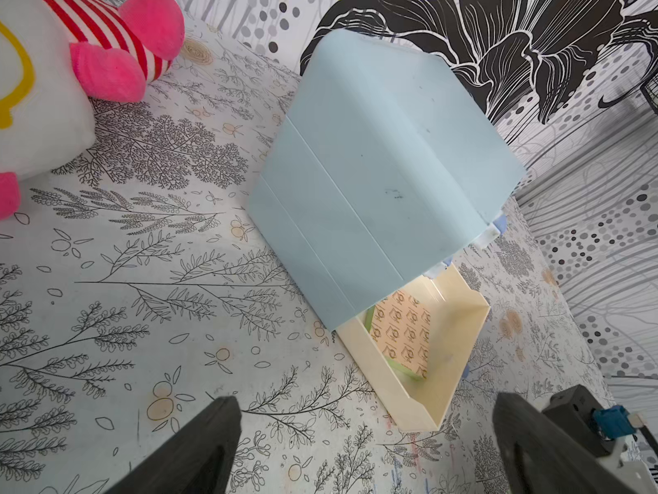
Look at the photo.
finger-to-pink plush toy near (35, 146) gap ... 8.1 inches
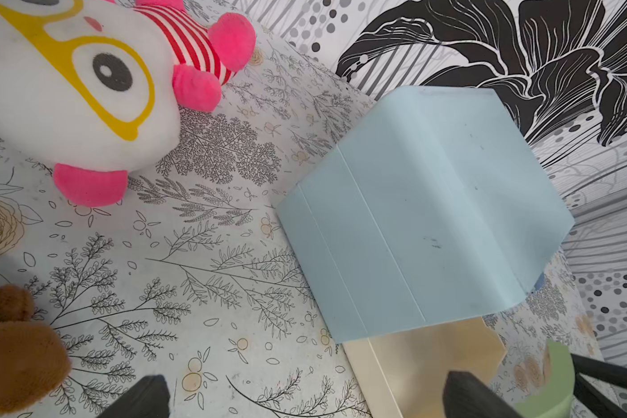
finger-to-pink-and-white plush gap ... 7.7 inches
